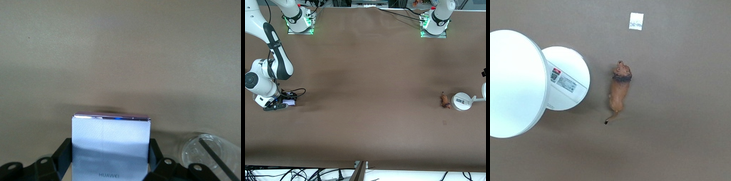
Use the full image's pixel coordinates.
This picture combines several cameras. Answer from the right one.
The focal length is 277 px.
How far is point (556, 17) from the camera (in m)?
0.51
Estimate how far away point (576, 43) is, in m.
0.52
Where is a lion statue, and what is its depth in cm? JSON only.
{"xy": [617, 92], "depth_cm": 48.9}
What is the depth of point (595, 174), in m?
0.58
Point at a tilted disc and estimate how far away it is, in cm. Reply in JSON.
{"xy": [503, 84], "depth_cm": 29.0}
